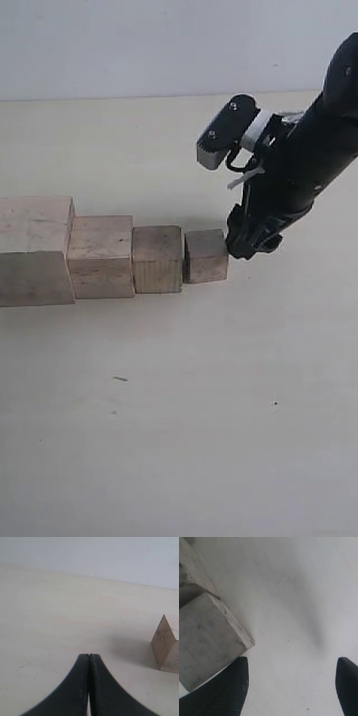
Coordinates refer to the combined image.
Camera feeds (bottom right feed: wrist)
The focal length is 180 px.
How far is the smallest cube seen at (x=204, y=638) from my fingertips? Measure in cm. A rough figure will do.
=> 6 cm.
